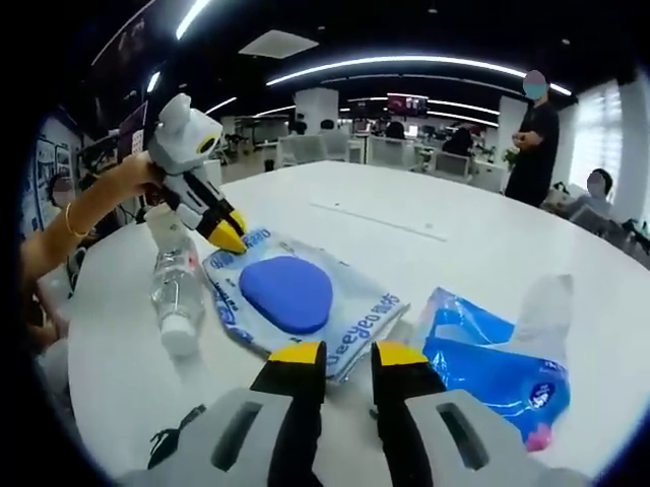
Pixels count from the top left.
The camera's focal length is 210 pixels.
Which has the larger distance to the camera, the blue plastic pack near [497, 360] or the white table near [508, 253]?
white table
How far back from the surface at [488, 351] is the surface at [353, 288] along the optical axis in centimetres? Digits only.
11.5
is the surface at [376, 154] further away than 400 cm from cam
No
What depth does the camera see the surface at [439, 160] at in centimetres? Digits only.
248.3
